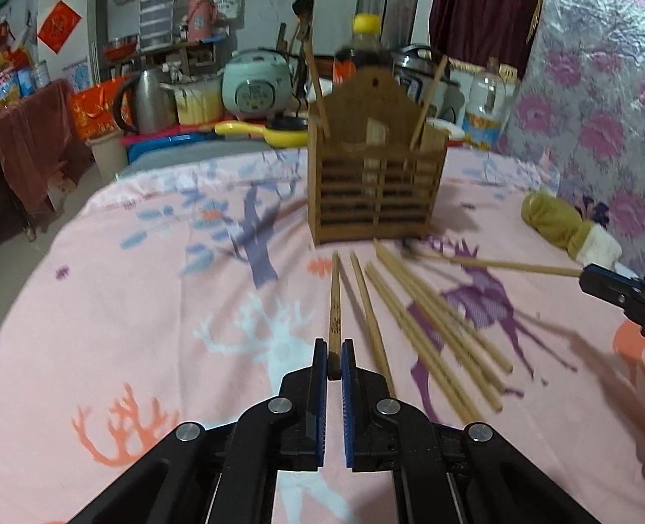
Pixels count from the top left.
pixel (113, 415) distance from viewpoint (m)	0.156
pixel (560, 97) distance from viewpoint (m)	0.455
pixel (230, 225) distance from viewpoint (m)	0.346
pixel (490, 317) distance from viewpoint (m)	0.253
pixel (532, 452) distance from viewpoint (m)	0.146
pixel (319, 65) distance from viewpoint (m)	0.715
